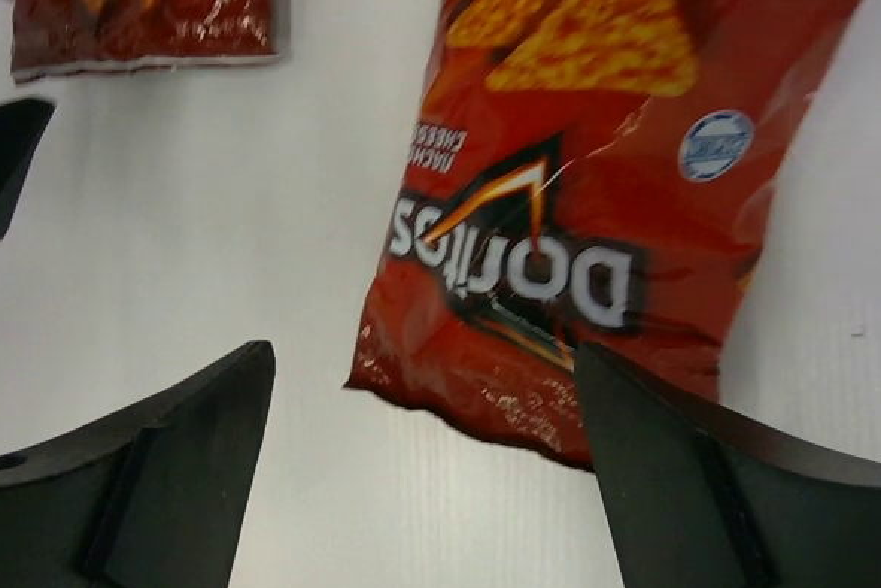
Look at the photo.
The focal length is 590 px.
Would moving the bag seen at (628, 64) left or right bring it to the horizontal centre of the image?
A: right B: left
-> B
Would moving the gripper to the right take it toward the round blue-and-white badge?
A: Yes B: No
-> A
